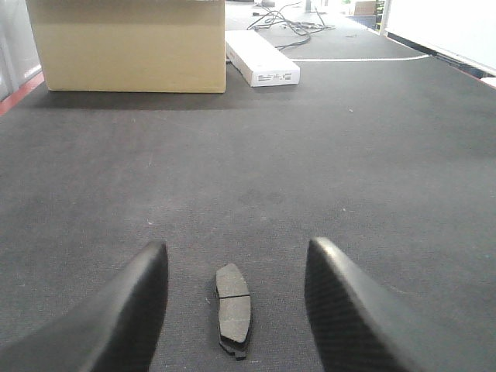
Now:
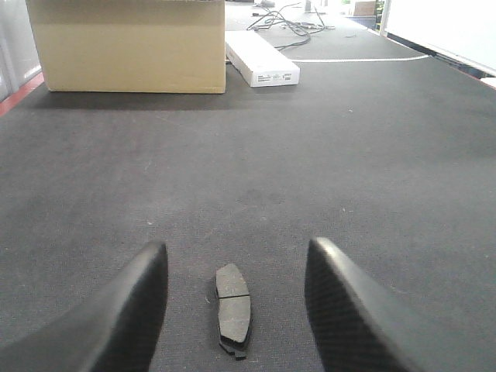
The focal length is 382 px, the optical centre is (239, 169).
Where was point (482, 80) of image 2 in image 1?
[483, 79]
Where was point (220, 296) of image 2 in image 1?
[220, 296]
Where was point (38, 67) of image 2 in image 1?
[38, 66]
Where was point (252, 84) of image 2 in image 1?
[252, 84]
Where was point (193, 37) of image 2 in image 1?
[193, 37]
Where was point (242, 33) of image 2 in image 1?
[242, 33]
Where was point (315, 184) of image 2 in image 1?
[315, 183]
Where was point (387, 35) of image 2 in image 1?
[388, 34]
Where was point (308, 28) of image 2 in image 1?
[309, 27]
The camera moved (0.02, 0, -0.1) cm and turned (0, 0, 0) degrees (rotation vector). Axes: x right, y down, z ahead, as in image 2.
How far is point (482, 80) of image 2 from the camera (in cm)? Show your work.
In image 1: (483, 79)
Lens distortion: small
With the camera's turn undone = (483, 79) rotated by (0, 0, 0) degrees = (483, 79)
Parallax in x = 483 − 482 = 1 px, too small to triangulate
Depth ≈ 115.6 cm
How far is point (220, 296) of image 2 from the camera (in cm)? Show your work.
In image 1: (220, 296)
Lens distortion: small
With the camera's turn undone = (220, 296) rotated by (0, 0, 0) degrees = (220, 296)
Parallax in x = 220 − 220 = 0 px, too small to triangulate
Depth ≈ 39.9 cm
